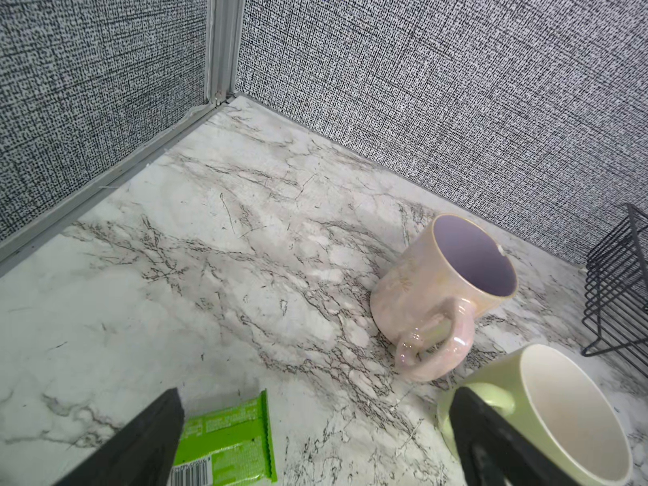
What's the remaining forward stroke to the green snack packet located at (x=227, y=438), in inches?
2.0 inches
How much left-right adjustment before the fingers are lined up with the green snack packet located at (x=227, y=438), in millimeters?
58 millimeters to the left
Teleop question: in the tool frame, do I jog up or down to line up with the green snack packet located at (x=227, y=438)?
down
